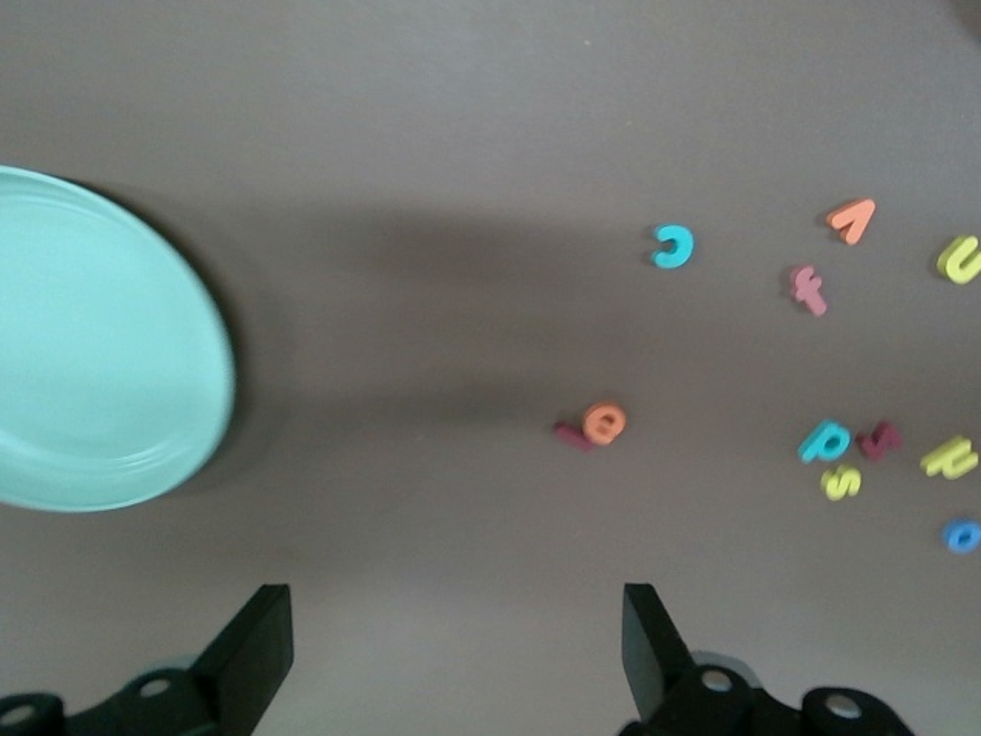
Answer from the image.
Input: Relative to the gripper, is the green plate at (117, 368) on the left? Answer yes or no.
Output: Yes
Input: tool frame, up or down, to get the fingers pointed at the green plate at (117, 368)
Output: Up
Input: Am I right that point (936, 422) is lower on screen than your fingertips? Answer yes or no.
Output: No
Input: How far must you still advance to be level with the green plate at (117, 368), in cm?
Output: 18.3 cm
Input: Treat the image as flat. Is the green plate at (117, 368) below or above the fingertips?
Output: Above
